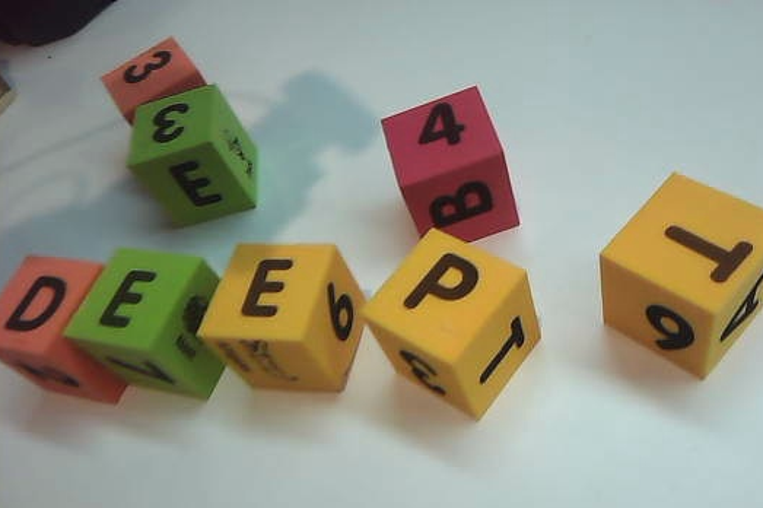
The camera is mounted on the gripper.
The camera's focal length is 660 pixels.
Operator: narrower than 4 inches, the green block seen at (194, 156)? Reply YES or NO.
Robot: YES.
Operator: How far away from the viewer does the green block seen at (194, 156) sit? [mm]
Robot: 359
